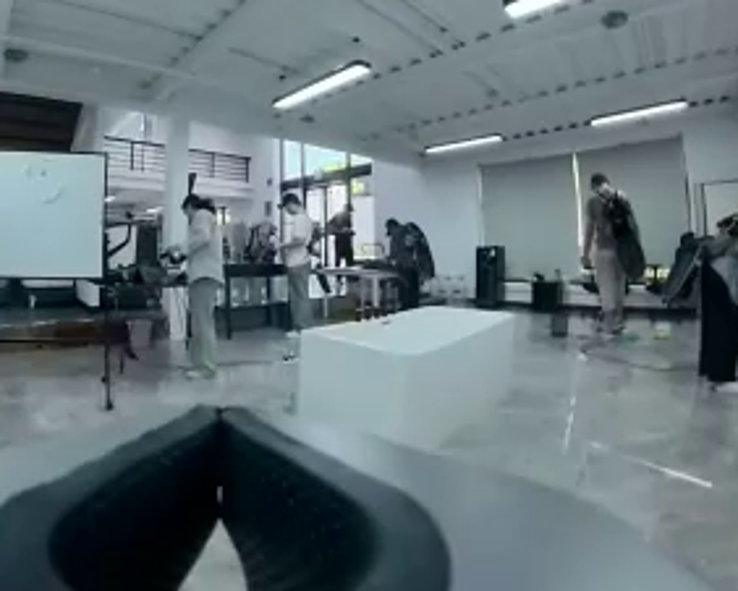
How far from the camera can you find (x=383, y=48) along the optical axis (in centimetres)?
330.5

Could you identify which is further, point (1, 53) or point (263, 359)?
point (263, 359)

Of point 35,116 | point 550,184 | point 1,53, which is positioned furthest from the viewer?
point 550,184

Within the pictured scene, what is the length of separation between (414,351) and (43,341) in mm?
3425

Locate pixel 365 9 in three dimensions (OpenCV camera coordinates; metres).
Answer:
(0.113, -2.190, 2.637)

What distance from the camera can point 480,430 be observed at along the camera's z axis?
2.448 metres

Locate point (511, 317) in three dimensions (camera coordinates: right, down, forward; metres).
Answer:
(1.010, 0.170, 2.945)

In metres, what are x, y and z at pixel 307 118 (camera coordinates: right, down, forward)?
(-0.700, -2.271, 4.749)

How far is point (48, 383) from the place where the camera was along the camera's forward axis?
228.0 cm

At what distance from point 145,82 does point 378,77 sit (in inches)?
101.21

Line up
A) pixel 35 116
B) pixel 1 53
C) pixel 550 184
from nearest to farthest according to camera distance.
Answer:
pixel 1 53
pixel 35 116
pixel 550 184

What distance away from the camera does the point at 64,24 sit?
1972mm

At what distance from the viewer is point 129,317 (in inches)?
140.56

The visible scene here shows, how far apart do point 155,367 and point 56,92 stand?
9.588 ft

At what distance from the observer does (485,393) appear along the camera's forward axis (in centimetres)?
267.2

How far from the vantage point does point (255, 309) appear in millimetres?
4817

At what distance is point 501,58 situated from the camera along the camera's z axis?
326.5cm

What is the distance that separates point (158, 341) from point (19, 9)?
3.503 meters

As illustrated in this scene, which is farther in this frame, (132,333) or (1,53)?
(132,333)

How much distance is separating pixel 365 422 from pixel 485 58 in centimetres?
321.9

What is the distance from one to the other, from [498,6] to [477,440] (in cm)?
306.3

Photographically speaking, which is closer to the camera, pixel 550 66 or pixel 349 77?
pixel 349 77

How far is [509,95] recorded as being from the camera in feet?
15.329
